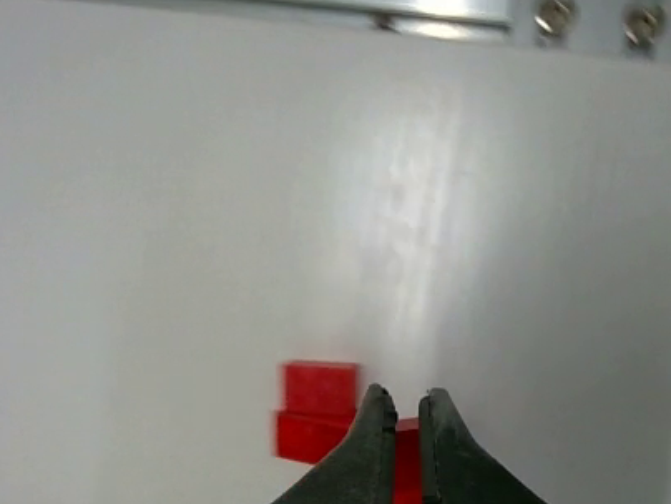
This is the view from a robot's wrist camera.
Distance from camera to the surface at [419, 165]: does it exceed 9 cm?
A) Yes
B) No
A)
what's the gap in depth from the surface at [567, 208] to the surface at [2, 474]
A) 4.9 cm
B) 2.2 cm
A)
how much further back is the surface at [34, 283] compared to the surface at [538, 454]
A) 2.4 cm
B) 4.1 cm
B)
